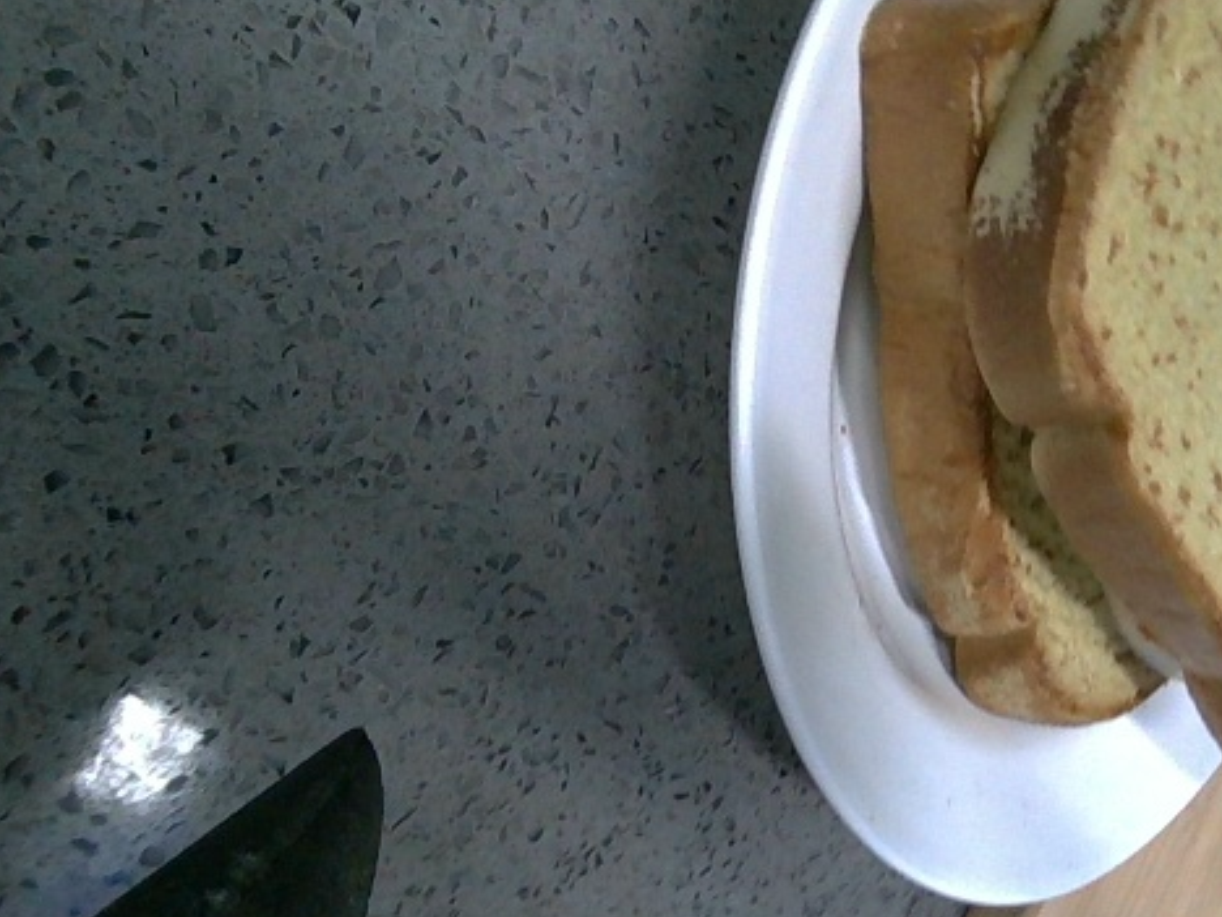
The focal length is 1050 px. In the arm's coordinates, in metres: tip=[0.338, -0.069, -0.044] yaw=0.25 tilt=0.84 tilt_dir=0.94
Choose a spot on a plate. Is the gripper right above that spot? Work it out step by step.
Plate: at (980, 805)
Spot straight below the gripper: (502, 702)
Gap right in the image ≈ 0.086 m
Gap up in the image ≈ -0.022 m
Image right, in the arm's axes = (cos(yaw), sin(yaw)) = (cos(0.25), sin(0.25)) = (0.969, 0.247)
Image up, in the arm's axes = (-sin(yaw), cos(yaw)) = (-0.247, 0.969)
Move = gap right · image right + gap up · image up = 0.086 · (0.969, 0.247) + (-0.022) · (-0.247, 0.969) = (0.089, 0.000) m
New position = tip + move = (0.338, -0.069) + (0.089, 0.000) = (0.427, -0.069) m
Length of the move = √(0.089² + 0.000²) = 0.089 m
Lined up (within 0.02 m)? 0.089 ≥ 0.02, so no
